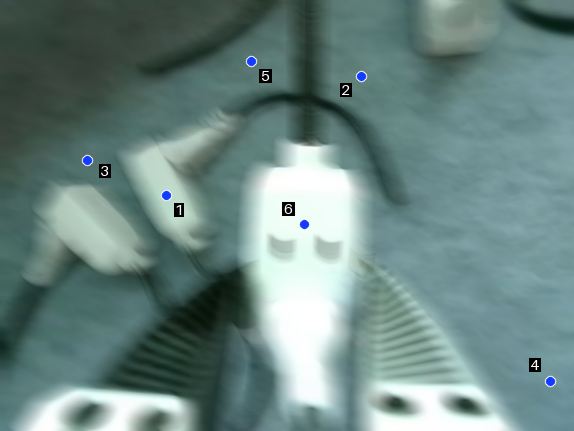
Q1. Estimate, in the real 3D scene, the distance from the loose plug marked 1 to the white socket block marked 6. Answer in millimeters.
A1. approximately 112mm

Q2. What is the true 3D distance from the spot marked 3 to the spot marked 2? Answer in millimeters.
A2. approximately 167mm

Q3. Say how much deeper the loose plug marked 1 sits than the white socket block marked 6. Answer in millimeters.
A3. approximately 89mm

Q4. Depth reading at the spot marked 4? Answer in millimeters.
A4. approximately 210mm

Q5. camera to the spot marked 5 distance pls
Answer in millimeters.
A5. approximately 243mm

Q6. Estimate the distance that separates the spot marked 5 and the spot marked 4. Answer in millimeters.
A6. approximately 234mm

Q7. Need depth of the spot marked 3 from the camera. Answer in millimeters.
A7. approximately 247mm

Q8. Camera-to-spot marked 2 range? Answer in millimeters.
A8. approximately 235mm

